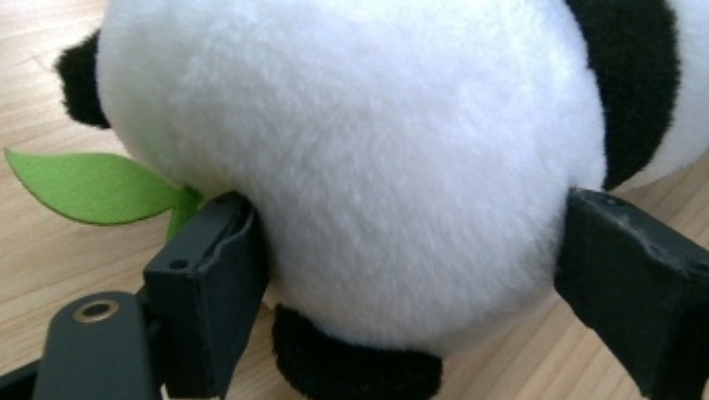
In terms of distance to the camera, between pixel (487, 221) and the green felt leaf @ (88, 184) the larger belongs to the green felt leaf @ (88, 184).
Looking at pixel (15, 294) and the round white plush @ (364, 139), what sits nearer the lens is the round white plush @ (364, 139).
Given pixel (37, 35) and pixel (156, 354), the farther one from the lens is pixel (37, 35).
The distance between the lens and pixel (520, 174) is 98 mm.
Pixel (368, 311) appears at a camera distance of 100 mm.
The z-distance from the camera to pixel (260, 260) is 89 mm.
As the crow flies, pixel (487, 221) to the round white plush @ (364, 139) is 32 mm.
